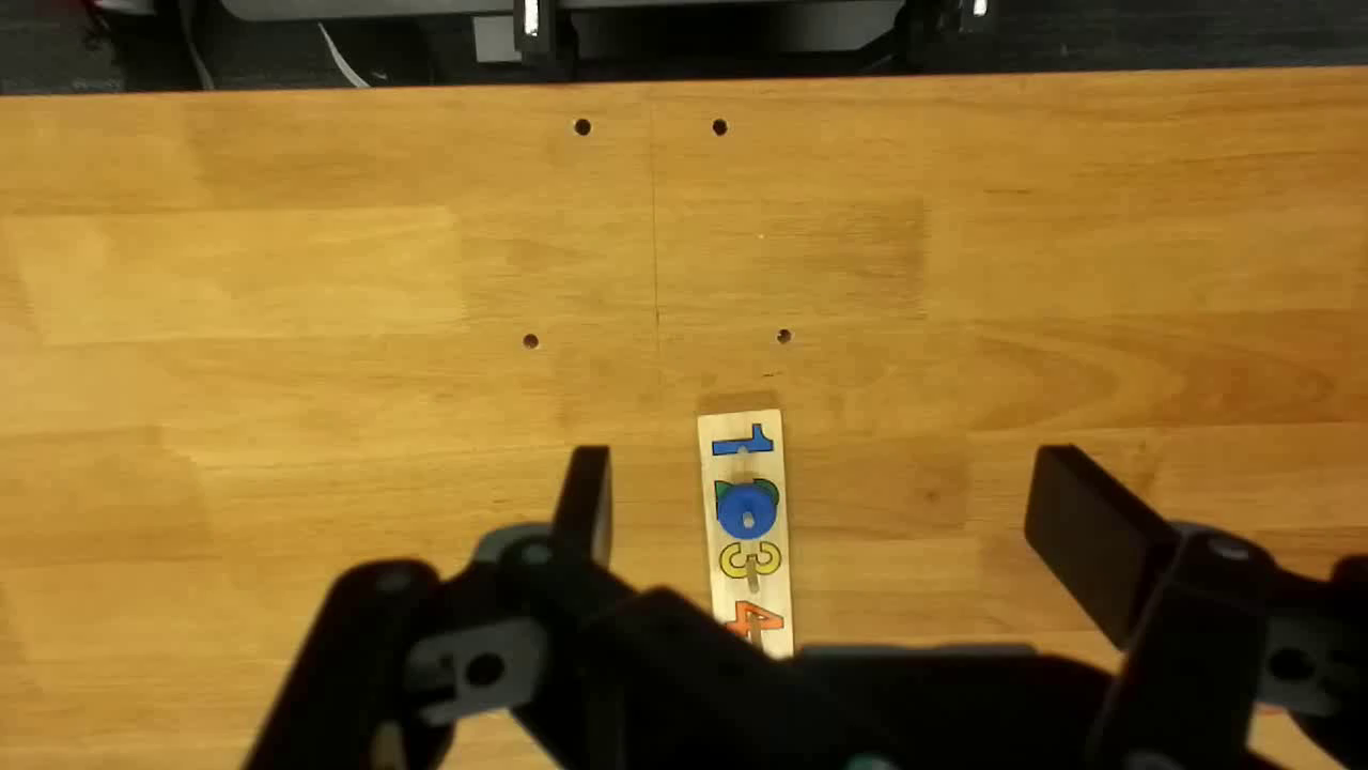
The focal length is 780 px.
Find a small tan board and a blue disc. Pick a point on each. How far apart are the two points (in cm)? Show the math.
Small tan board: at (743, 434), depth: about 50.9 cm
Blue disc: at (748, 498), depth: about 51.5 cm
Offset in the image plane: about 4.3 cm
Depth offset = 51.5 - 50.9 = 0.6 cm
Total distance = sqrt(offset in the image plane^2 + depth offset^2) = sqrt(4.3^2 + 0.6^2) = 4.3 cm
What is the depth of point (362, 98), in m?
0.460
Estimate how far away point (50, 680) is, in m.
0.568
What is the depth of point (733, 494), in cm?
51.5
